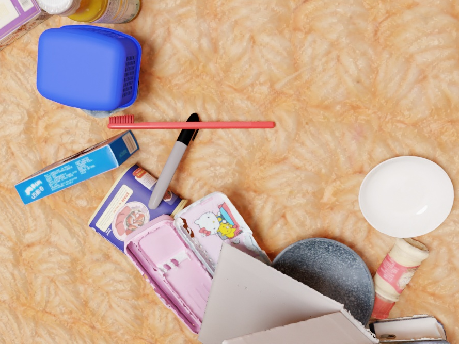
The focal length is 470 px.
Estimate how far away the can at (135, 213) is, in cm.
65.5
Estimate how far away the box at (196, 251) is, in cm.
63.1
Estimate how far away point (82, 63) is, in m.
0.526
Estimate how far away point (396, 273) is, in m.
0.577
